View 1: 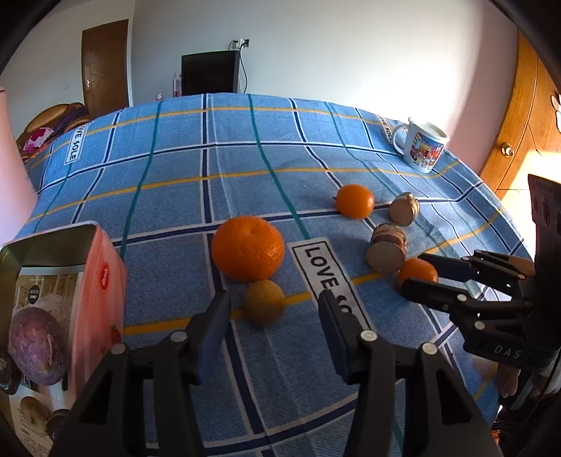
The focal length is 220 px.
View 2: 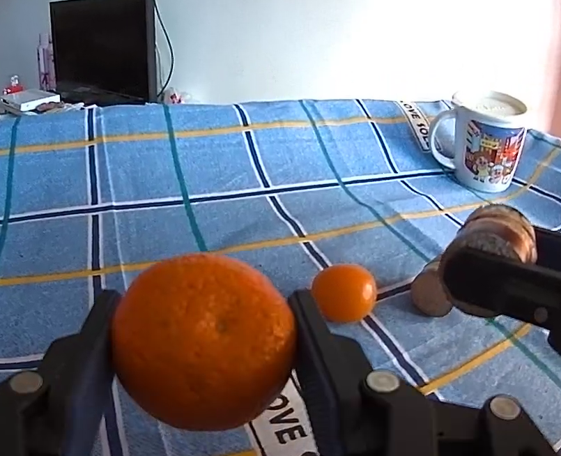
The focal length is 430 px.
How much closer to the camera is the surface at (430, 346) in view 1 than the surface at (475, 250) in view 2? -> 7.1 centimeters.
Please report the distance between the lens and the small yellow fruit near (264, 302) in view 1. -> 11.7 centimeters.
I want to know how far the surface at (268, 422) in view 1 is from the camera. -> 8.4 centimeters.
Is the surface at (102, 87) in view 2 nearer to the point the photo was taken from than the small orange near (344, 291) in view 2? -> No.
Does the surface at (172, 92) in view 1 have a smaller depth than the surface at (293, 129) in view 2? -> No.
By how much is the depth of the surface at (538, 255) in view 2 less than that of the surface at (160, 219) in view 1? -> 2.3 centimeters.
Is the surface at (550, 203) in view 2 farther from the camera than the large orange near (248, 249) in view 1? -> Yes.
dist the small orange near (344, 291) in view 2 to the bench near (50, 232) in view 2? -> 22.5 centimeters.
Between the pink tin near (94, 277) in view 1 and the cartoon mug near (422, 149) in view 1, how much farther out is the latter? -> 23.6 centimeters.
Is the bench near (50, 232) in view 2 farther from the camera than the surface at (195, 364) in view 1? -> Yes.
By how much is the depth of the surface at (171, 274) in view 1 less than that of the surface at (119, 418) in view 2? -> 3.4 centimeters.
